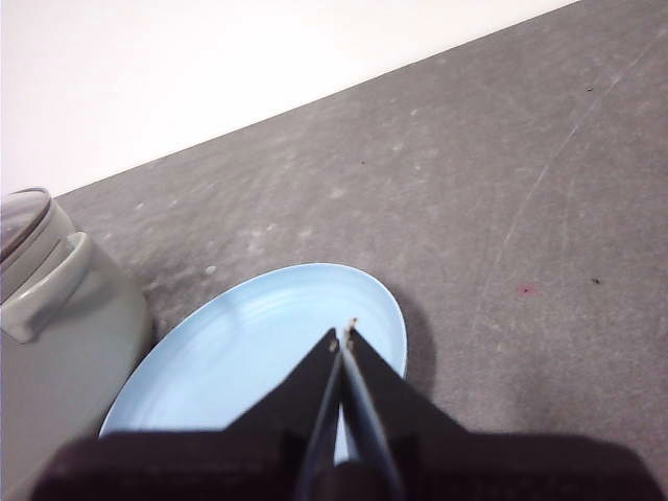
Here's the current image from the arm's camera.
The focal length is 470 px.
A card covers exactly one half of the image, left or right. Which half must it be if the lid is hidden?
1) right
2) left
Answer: 2
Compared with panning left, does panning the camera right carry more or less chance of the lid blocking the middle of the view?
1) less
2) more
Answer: 1
